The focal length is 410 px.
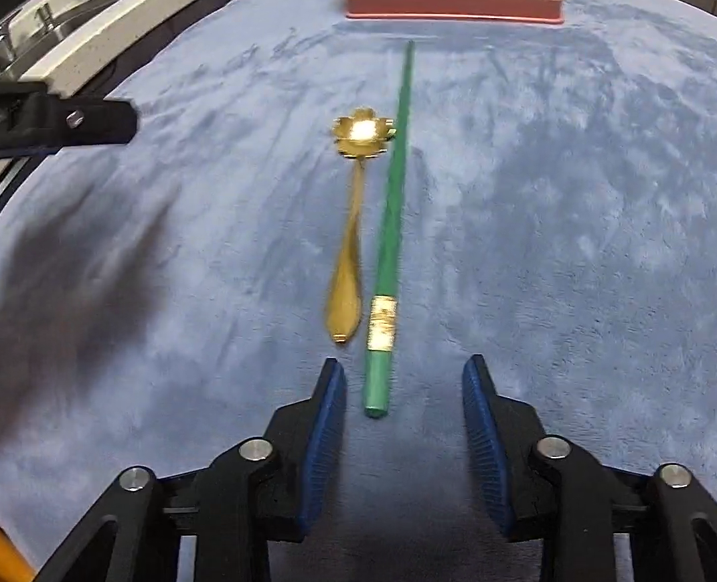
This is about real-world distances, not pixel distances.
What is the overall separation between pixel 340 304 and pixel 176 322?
2.68 inches

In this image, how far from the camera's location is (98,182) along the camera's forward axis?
0.215 meters

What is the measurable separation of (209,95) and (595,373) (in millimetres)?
273

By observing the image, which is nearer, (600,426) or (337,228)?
(600,426)

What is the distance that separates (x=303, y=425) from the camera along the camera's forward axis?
9.3 cm

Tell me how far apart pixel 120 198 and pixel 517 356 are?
0.702 ft

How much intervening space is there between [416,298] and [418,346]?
0.061 feet

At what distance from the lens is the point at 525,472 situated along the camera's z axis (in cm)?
7.3

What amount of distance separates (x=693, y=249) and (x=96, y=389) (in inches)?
9.90

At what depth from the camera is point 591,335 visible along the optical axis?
12.2cm

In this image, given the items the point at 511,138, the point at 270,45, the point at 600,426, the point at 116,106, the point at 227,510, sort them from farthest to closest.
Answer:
the point at 270,45 > the point at 511,138 > the point at 116,106 > the point at 600,426 > the point at 227,510

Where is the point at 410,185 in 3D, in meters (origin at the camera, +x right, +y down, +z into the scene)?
(0.022, -0.045, 0.172)

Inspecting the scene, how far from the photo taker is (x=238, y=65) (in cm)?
26.8

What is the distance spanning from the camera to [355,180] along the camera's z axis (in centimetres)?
17.9

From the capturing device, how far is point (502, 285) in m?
0.140

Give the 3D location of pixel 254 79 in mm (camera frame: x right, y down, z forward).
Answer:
(-74, -141, 249)

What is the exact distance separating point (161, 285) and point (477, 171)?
5.77 inches

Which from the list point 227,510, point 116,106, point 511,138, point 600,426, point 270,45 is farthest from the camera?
point 270,45

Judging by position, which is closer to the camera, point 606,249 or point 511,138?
point 606,249

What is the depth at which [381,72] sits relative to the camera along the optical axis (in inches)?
8.97

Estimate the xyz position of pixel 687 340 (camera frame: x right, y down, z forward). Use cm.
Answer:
(11.4, 1.9, 11.1)

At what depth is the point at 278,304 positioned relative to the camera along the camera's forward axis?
0.151 meters
